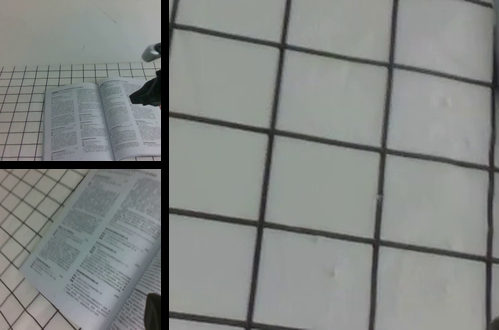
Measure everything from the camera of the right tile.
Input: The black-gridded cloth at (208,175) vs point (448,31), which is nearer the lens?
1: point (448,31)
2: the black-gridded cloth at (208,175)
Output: 2: the black-gridded cloth at (208,175)
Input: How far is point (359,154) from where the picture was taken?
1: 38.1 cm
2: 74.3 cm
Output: 1: 38.1 cm
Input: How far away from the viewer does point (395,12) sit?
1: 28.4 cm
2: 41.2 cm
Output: 2: 41.2 cm
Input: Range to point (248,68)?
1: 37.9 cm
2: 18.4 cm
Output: 1: 37.9 cm
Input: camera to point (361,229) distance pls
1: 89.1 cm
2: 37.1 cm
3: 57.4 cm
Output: 2: 37.1 cm
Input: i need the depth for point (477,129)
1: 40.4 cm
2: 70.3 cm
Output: 1: 40.4 cm
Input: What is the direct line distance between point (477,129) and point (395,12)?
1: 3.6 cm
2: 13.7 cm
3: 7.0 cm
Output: 3: 7.0 cm
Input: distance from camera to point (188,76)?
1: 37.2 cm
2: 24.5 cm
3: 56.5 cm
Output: 1: 37.2 cm
